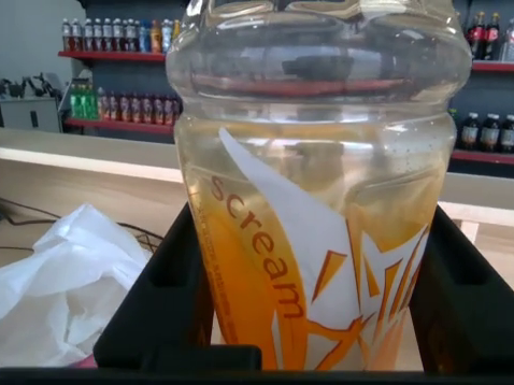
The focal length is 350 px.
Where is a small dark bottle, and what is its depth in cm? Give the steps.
Location: (491, 125)
Opposite edges: (487, 150), (493, 114)
Span in the image = sqrt((493 - 487)^2 + (150 - 114)^2) = 36 px
Actual span ≈ 17.8 cm
Depth = focal length * actual span / span in the image = 350 * 17.8 / 36 = 173.1 cm
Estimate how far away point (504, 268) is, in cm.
42.6
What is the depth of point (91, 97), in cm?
214.7
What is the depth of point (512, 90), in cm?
179.4
